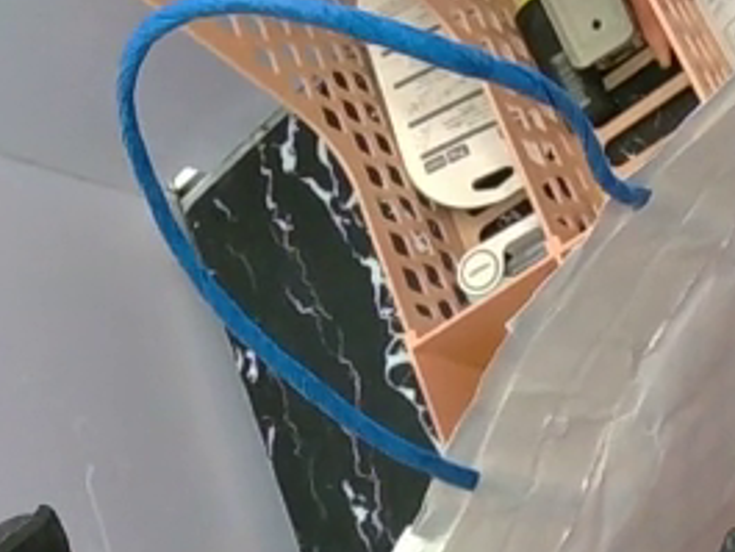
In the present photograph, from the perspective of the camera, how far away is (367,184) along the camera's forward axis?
538 mm

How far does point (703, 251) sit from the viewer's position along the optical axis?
25.7 centimetres

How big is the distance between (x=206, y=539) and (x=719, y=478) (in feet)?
1.216

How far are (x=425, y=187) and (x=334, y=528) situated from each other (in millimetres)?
199

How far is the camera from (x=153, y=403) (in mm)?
653

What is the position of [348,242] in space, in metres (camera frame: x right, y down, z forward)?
(-0.011, -0.018, 0.646)

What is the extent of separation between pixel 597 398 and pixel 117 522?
1.251 ft

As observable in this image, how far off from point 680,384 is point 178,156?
1.691 ft

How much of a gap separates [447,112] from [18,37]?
239 millimetres

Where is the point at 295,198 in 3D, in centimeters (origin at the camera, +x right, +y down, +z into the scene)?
(-4.4, -4.6, 68.1)

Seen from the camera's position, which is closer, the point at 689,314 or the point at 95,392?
the point at 689,314

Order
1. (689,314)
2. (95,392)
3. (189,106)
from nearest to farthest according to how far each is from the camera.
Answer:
(689,314) < (95,392) < (189,106)

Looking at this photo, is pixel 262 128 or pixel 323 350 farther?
pixel 262 128

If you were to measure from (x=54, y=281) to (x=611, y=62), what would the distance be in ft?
1.116

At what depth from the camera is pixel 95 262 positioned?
68.8cm

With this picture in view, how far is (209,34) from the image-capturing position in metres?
0.497

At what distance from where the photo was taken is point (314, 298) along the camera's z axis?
0.655 metres

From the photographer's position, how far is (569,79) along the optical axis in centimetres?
54.7

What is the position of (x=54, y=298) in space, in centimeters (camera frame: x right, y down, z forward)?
(-18.3, 1.4, 64.2)

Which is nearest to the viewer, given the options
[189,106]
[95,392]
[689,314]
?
[689,314]

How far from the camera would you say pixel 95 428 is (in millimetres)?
606

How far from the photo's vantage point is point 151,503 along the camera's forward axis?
603mm
